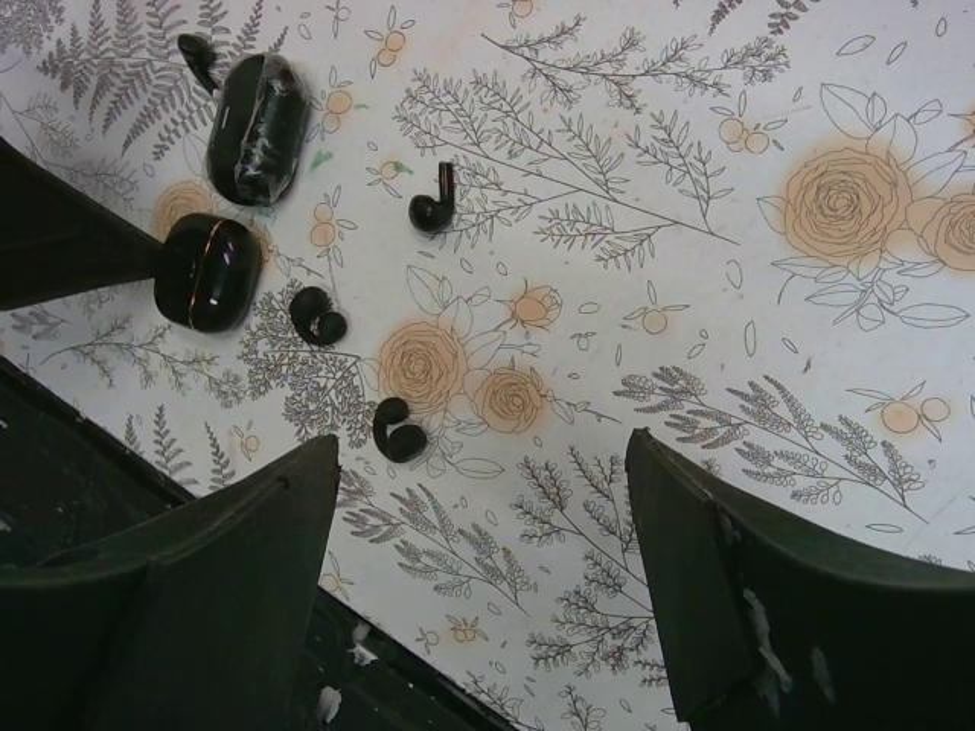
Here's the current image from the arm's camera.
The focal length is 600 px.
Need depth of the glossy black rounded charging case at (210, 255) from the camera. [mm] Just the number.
265
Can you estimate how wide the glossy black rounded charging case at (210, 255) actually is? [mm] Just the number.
42
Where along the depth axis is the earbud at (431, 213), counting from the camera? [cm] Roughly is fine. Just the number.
25
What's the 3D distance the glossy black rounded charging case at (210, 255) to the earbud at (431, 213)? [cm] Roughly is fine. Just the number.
10
